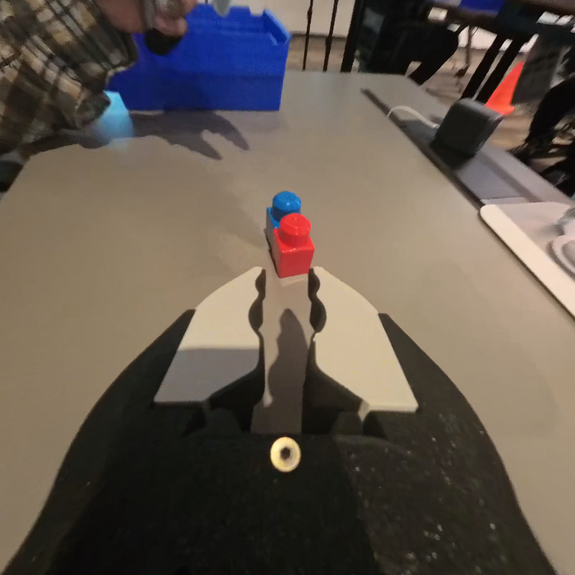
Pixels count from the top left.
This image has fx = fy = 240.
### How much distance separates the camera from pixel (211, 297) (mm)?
101 mm.

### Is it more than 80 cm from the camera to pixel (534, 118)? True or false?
True.

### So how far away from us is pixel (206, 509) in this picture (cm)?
4.2 cm.

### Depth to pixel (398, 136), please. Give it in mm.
443 mm.

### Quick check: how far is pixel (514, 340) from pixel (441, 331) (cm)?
6.9 cm.

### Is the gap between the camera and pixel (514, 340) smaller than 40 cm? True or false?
True.

